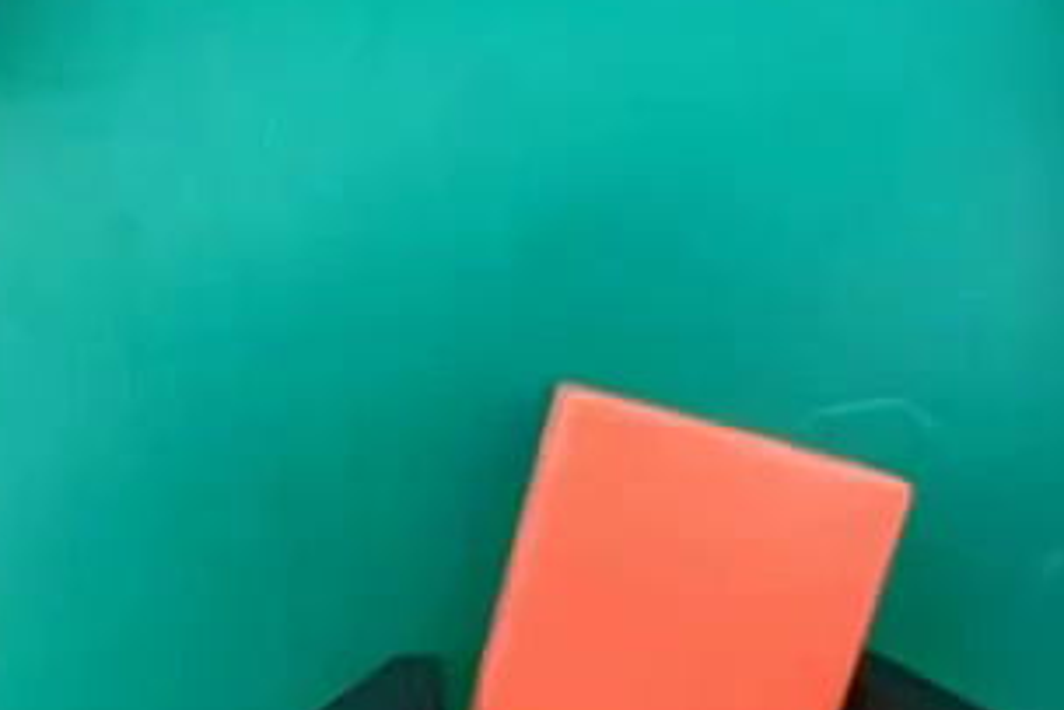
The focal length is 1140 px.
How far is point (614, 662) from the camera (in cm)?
9.0
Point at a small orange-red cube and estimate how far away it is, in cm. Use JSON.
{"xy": [694, 596], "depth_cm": 8.9}
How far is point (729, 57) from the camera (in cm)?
9.2
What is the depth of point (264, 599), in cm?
10.0
